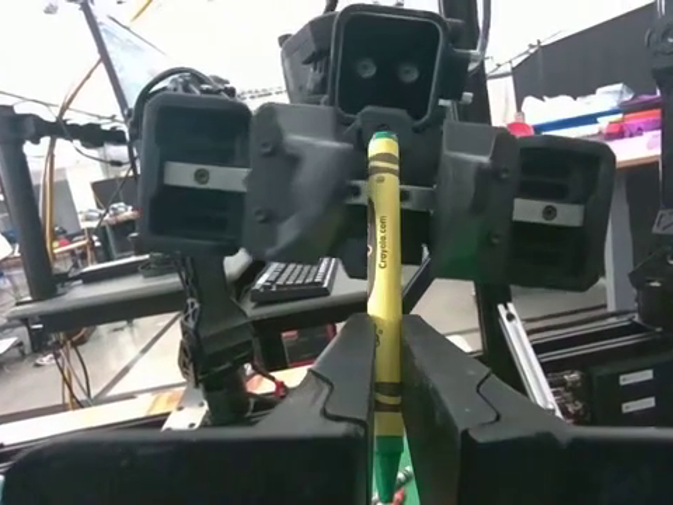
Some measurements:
- Between the yellow-green crayon at pixel (383, 253) and the spot at (485, 320), what's closest to the camera?
- The yellow-green crayon at pixel (383, 253).
- Which object has the greater depth, the spot at (100, 300) or the spot at (208, 272)?
- The spot at (100, 300).
- From where this photo was taken, how far away is the spot at (461, 65)? No need to be exact.
- 20 cm.
- Depth ordering question: the spot at (139, 263) in front of the spot at (198, 300) relative to the camera?
- Nope.
- Could you estimate how far the spot at (630, 422) is from the camera? No need to be exact.
- 57 cm.
- For the log: distance between the yellow-green crayon at pixel (383, 253) and the spot at (198, 300)? No need to be exact.
- 45 cm.
